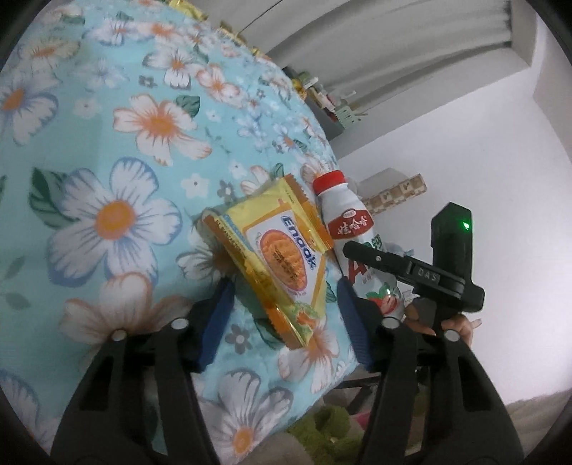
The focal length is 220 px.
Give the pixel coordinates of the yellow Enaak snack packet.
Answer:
(282, 260)

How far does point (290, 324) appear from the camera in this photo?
0.119m

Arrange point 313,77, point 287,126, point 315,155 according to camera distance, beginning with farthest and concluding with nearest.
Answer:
1. point 313,77
2. point 315,155
3. point 287,126

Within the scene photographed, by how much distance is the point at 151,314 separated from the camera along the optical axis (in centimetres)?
8.0

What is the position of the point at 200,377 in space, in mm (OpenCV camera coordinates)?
(-42, 72, 83)

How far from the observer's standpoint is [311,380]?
137 mm

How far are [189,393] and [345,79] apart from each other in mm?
1652

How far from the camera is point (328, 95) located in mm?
1260

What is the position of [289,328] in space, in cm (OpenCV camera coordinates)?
(0.2, 5.8, 11.7)

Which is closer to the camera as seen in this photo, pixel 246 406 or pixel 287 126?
pixel 246 406

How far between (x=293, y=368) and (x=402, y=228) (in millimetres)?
1902

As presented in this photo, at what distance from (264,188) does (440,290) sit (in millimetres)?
186

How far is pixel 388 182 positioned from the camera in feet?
6.056

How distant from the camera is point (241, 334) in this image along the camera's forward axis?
11.2 cm

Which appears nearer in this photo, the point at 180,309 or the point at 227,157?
the point at 180,309

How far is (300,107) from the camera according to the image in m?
0.372

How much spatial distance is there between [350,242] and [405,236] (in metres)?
1.790

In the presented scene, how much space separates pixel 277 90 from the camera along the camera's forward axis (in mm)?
313
